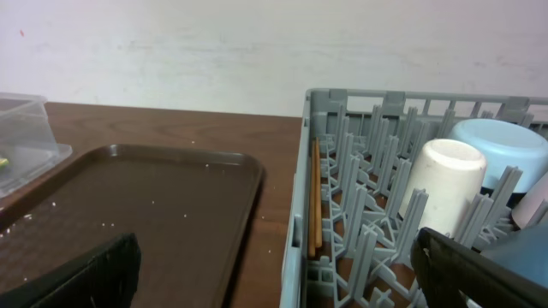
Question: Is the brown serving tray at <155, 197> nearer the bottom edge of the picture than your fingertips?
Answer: no

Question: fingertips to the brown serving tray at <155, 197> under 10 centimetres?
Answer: no

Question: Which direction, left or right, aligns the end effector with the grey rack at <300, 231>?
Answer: right

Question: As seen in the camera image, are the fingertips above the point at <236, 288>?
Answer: yes

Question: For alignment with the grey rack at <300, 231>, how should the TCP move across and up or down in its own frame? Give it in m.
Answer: right 0.020, down 0.066

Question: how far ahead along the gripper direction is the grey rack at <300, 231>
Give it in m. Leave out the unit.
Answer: 0.090

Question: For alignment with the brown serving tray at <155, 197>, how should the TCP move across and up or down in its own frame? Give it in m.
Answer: left 0.159, down 0.140

